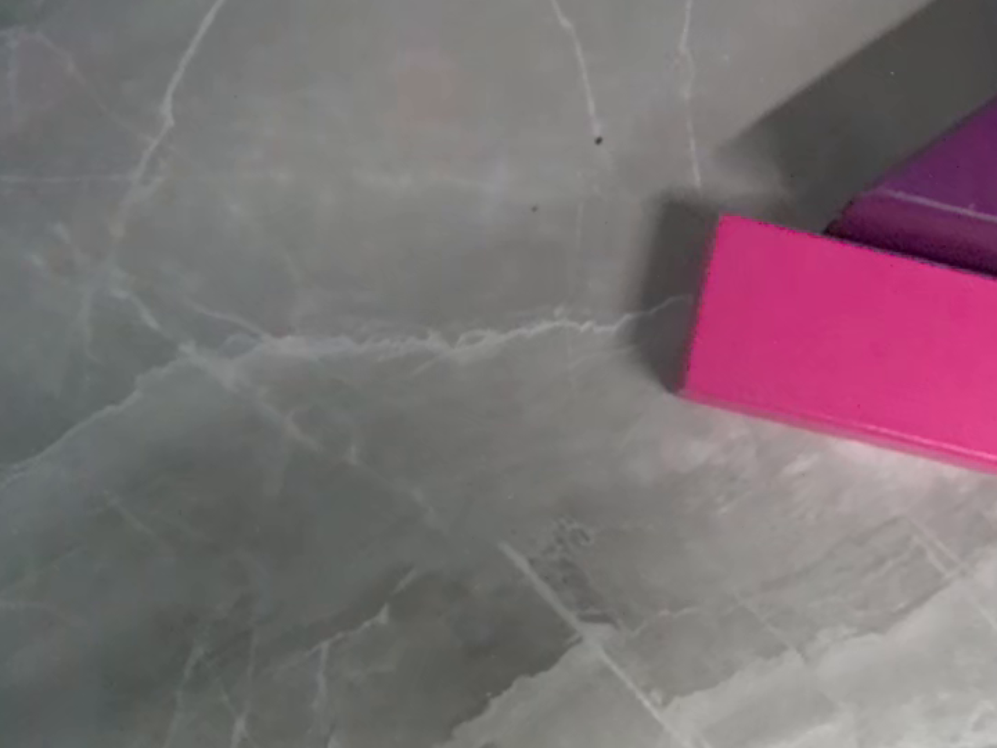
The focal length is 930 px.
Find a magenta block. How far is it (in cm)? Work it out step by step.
Location: (863, 342)
Opposite edges: (858, 438), (901, 256)
Size in pixels = sqrt((901 - 858)^2 + (438 - 256)^2) = 187 px
Physical size: about 3.0 cm
Distance = focal length * physical size / size in pixels = 930 * 3.0 / 187 = 14.9 cm
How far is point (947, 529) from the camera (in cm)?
16.7
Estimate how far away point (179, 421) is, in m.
0.169
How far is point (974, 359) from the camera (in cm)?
15.4
